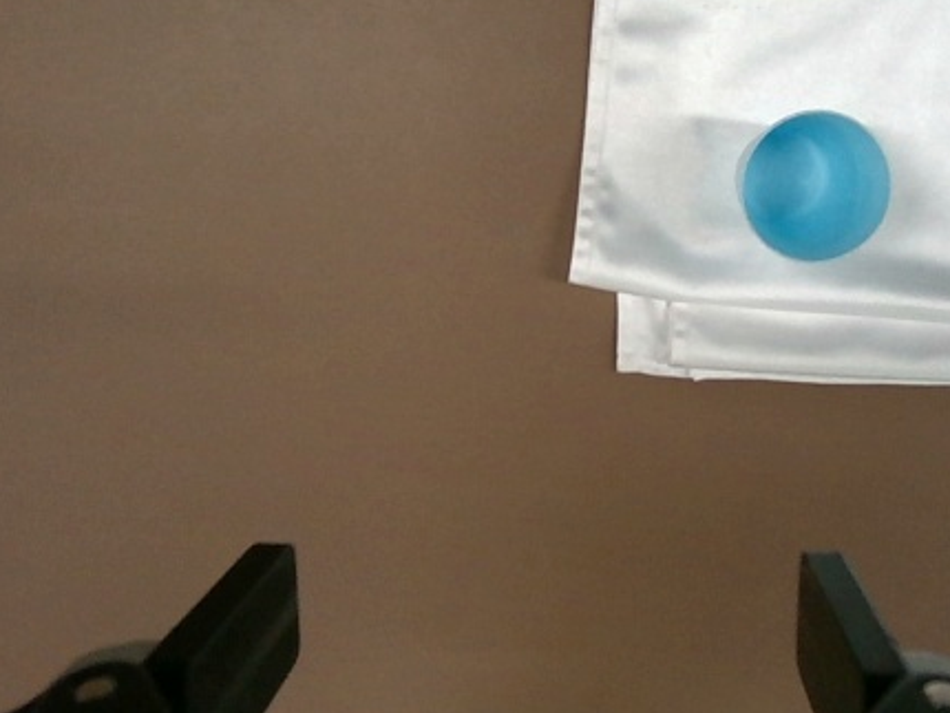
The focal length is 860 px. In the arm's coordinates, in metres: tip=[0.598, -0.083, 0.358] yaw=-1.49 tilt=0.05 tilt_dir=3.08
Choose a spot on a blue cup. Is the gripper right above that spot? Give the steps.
Blue cup: pixel (814, 179)
Where the gripper would land: (590, 287)
Offset right in the picture ≈ 0.120 m
Offset up in the picture ≈ 0.066 m
Picture right, in the arm's axes = (cos(yaw), sin(yaw)) = (cos(-1.49), sin(-1.49)) = (0.081, -0.997)
Picture up, in the arm's axes = (-sin(yaw), cos(yaw)) = (0.997, 0.081)
Move = offset right · picture right + offset up · picture up = 0.120 · (0.081, -0.997) + 0.066 · (0.997, 0.081) = (0.076, -0.114) m
Target = tip + move = (0.598, -0.083) + (0.076, -0.114) = (0.674, -0.197) m
Distance to move = √(0.076² + (-0.114)²) = 0.137 m
Lined up (within 0.02 m)? 0.137 ≥ 0.02, so no
